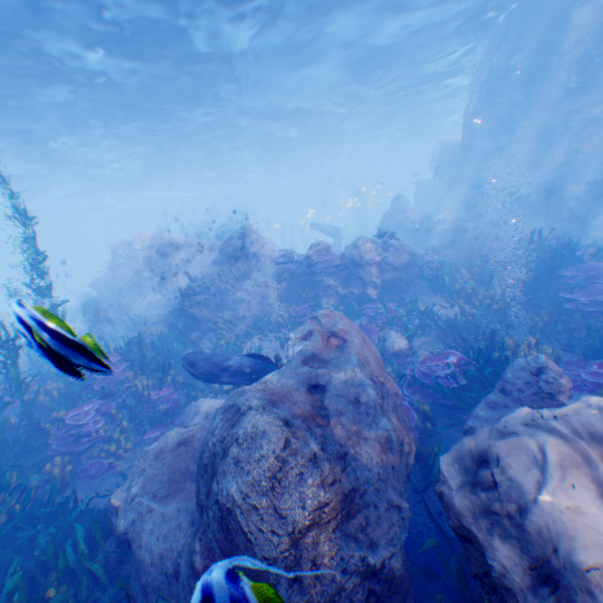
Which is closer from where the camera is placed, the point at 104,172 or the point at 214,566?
the point at 214,566

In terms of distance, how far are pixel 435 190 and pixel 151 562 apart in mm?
32747

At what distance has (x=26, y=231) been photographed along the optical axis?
33.4 feet

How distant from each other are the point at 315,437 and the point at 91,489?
6334mm

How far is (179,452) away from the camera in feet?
20.8

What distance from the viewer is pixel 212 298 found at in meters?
14.1

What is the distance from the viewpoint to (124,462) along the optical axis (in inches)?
339

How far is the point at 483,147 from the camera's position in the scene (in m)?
22.6

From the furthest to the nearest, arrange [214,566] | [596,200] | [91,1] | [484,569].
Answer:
1. [596,200]
2. [91,1]
3. [484,569]
4. [214,566]

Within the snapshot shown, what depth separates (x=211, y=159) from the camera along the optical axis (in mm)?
36172

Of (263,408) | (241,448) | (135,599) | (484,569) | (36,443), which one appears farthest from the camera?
(36,443)

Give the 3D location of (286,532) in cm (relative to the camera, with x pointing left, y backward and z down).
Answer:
(15, -351, 227)

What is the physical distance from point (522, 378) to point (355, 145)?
1686 inches

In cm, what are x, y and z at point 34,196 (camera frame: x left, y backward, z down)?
(2924, -3761, -1148)

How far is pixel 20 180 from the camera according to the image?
30.4 meters

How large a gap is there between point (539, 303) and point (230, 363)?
826 centimetres

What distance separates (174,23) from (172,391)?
13998 millimetres

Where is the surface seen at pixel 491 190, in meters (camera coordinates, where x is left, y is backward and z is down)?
(-11.77, -22.46, -6.94)

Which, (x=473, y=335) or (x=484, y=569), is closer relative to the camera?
(x=484, y=569)

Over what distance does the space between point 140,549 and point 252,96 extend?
2391 centimetres

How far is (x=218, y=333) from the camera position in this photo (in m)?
13.1

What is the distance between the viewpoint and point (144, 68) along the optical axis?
16348mm

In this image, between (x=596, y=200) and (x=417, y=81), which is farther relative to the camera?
(x=417, y=81)
